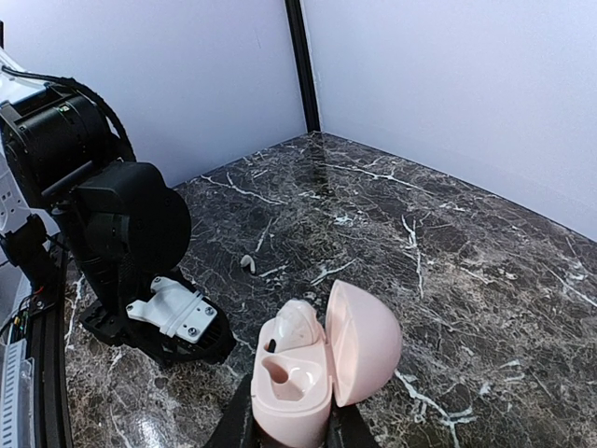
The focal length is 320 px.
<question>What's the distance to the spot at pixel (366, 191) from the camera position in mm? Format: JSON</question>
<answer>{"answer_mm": 553}</answer>
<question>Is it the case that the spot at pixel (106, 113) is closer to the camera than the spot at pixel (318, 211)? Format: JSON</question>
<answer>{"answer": true}</answer>
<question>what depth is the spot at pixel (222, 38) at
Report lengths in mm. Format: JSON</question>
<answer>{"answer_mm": 687}</answer>
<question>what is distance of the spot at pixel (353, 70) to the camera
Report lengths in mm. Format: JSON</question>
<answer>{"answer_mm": 691}</answer>
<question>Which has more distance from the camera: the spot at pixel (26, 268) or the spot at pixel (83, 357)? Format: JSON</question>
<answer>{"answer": "spot at pixel (26, 268)"}</answer>
